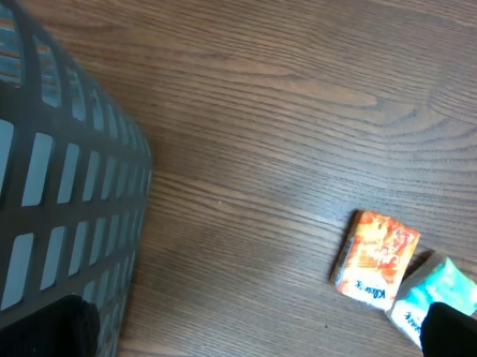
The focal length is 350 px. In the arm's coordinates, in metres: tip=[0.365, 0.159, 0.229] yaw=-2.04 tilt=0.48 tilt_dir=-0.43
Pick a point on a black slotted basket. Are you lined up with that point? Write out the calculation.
Black slotted basket: at (32, 160)
Where the gripper would land: (260, 236)
Error right in the image ≈ -0.077 m
Error up in the image ≈ 0.045 m
Image right, in the arm's axes = (cos(yaw), sin(yaw)) = (cos(-2.04), sin(-2.04)) = (-0.452, -0.892)
Image up, in the arm's axes = (-sin(yaw), cos(yaw)) = (0.892, -0.452)
Move = error right · image right + error up · image up = -0.077 · (-0.452, -0.892) + 0.045 · (0.892, -0.452) = (0.075, 0.048) m
Target = tip + move = (0.365, 0.159) + (0.075, 0.048) = (0.440, 0.207) m
Length of the move = √(0.075² + 0.048²) = 0.089 m
Lined up (within 0.02 m)? 0.089 ≥ 0.02, so no
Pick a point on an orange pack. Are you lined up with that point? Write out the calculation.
Orange pack: at (379, 247)
Where the gripper would land: (260, 236)
Error right in the image ≈ 0.105 m
Error up in the image ≈ -0.005 m
Image right, in the arm's axes = (cos(yaw), sin(yaw)) = (cos(-2.04), sin(-2.04)) = (-0.452, -0.892)
Image up, in the arm's axes = (-sin(yaw), cos(yaw)) = (0.892, -0.452)
Move = error right · image right + error up · image up = 0.105 · (-0.452, -0.892) + (-0.005) · (0.892, -0.452) = (-0.052, -0.091) m
Target = tip + move = (0.365, 0.159) + (-0.052, -0.091) = (0.313, 0.068) m
Length of the move = √((-0.052)² + (-0.091)²) = 0.105 m
Lined up (within 0.02 m)? 0.105 ≥ 0.02, so no
